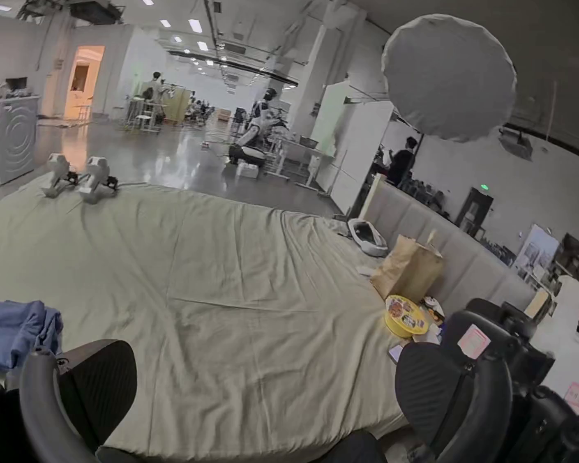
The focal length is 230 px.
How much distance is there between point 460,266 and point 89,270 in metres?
1.304

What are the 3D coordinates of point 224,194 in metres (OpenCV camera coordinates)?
(-0.777, -0.445, 2.698)

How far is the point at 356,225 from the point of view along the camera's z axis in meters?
1.308

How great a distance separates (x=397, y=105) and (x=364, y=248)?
3.072 feet

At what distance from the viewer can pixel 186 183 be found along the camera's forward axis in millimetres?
2659

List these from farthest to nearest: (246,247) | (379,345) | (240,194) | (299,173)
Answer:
(299,173)
(240,194)
(246,247)
(379,345)

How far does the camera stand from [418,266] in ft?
2.613

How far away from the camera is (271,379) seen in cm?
42.2

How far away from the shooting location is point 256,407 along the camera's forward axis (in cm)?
35.5

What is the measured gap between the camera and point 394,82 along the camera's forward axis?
3.724ft

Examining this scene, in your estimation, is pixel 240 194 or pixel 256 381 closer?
pixel 256 381

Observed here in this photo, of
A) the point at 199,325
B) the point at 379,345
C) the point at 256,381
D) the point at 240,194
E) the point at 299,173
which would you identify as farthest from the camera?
the point at 299,173

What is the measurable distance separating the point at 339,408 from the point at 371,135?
323.5cm

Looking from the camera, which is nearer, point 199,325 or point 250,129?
point 199,325

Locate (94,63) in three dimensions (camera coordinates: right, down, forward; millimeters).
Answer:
(-5198, -4682, 3711)

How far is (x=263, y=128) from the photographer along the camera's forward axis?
3948 mm

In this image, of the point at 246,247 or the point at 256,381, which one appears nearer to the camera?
the point at 256,381

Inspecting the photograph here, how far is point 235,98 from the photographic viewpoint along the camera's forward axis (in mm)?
6010

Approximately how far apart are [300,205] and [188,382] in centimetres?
296.5

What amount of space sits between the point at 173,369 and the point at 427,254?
0.865 m

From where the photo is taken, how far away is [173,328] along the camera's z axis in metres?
0.440

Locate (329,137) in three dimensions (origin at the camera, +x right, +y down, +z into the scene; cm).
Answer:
(75.1, -172.6, 403.8)

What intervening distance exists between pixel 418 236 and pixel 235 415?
1083 mm
